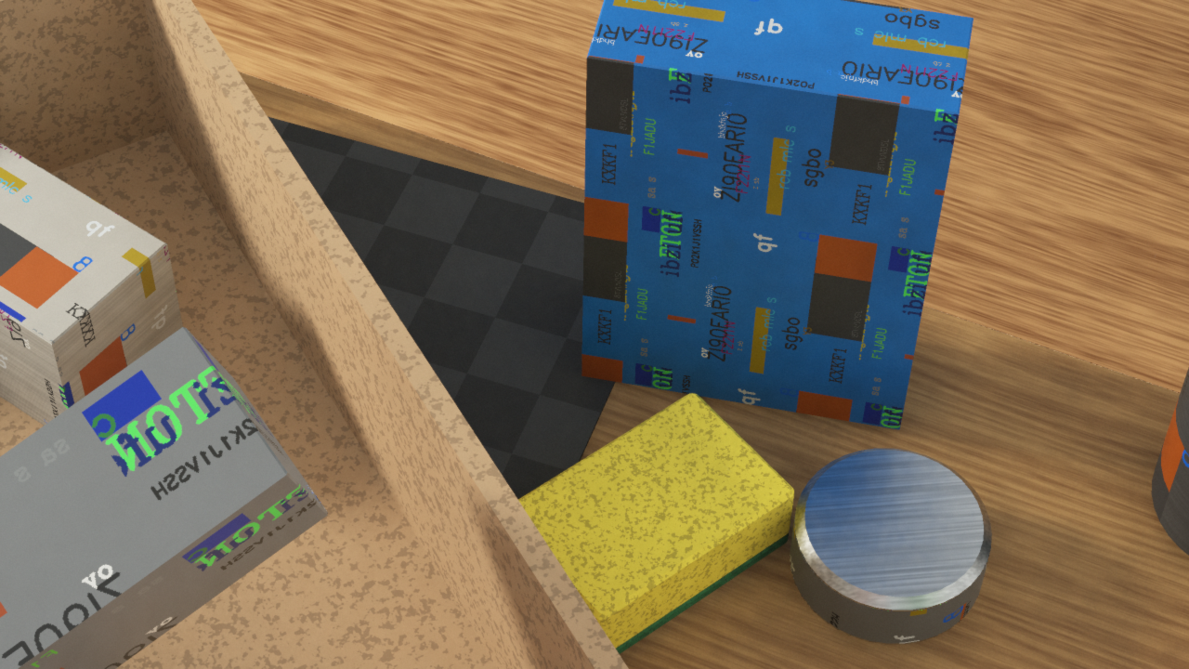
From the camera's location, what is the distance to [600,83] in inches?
37.59

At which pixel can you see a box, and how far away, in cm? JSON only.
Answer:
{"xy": [766, 197], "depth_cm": 98.6}

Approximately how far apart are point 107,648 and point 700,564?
0.26m

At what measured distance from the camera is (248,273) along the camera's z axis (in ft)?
3.73

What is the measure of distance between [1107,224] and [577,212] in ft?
3.43

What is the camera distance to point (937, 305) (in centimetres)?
204.4

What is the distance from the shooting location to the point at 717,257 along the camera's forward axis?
3.350 ft

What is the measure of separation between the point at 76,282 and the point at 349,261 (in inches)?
5.21

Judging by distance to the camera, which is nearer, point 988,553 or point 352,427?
point 988,553

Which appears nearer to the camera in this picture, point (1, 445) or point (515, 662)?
point (515, 662)

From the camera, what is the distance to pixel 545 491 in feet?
3.33

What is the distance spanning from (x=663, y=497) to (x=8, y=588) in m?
0.30

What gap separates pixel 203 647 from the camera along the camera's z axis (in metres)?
1.00

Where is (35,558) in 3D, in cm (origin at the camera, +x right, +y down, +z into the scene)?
(-19.8, 7.9, 83.6)

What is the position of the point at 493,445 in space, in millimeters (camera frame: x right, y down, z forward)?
(-46, 51, 1078)

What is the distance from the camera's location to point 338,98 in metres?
2.19

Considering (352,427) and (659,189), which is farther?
(352,427)

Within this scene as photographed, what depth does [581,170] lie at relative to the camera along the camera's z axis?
214.0 cm
